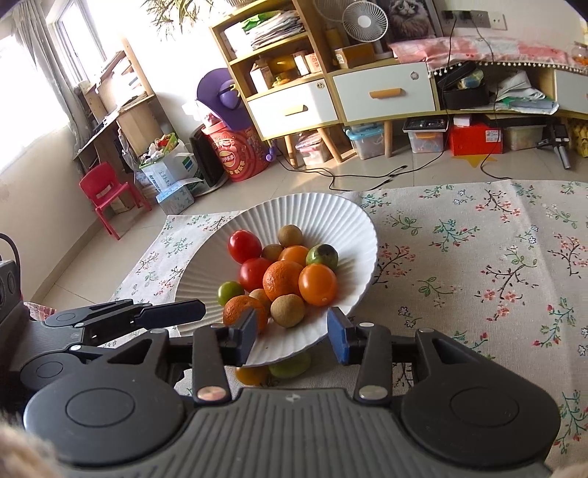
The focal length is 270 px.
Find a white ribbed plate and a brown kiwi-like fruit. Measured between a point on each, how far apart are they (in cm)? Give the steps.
White ribbed plate: pixel (331, 220), depth: about 28.0 cm
Brown kiwi-like fruit: pixel (289, 234), depth: about 28.0 cm
Difference in the image plane: about 4.7 cm
Depth difference = 28.0 - 28.0 = 0.0 cm
Distance = sqrt(difference in the image plane^2 + depth difference^2) = sqrt(4.7^2 + 0.0^2) = 4.7 cm
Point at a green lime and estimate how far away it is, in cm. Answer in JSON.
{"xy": [294, 366], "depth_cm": 19.5}
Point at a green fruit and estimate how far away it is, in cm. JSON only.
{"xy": [229, 289], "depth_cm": 25.2}
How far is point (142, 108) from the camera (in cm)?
144.7
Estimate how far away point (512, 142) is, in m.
0.76
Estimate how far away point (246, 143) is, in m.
1.30
